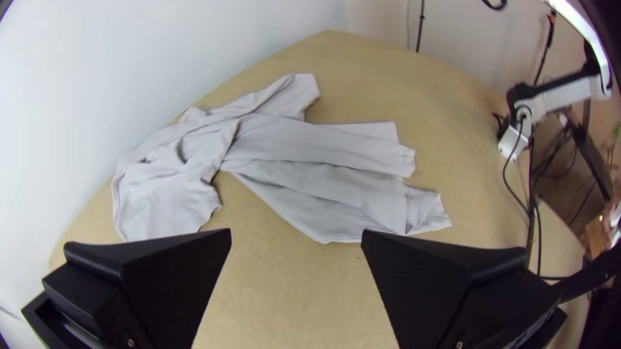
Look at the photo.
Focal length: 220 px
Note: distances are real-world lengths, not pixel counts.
Question: Tell me the distance between point column 177, row 97 and point column 149, row 95. Answer in a sentence.
Answer: The distance from point column 177, row 97 to point column 149, row 95 is 8.1 centimeters.

Question: Tell me the distance between point column 108, row 218 and point column 290, row 212. Answer in a sentence.
Answer: The distance from point column 108, row 218 to point column 290, row 212 is 37.1 centimeters.

Question: Tell me the distance between point column 374, row 95 and point column 421, row 201. Answer in a sentence.
Answer: The distance from point column 374, row 95 to point column 421, row 201 is 25.8 centimeters.

Question: In this picture, how far from the camera is point column 374, row 95? Answer in a sentence.
Answer: As far as I can tell, point column 374, row 95 is 43.5 centimeters from the camera.

Question: i need the depth for point column 250, row 77
Answer in a sentence.
Answer: Relative to the camera, point column 250, row 77 sits at a depth of 53.4 centimeters.

Question: which is deeper point column 421, row 201 or point column 108, row 218
Answer in a sentence.
Answer: Of point column 421, row 201 and point column 108, row 218, the one with the larger depth is point column 108, row 218.

Question: Does point column 177, row 97 or point column 290, row 212 sit farther from the camera? Answer in a sentence.
Answer: Between point column 290, row 212 and point column 177, row 97, the one that lies farther from the camera is point column 177, row 97.

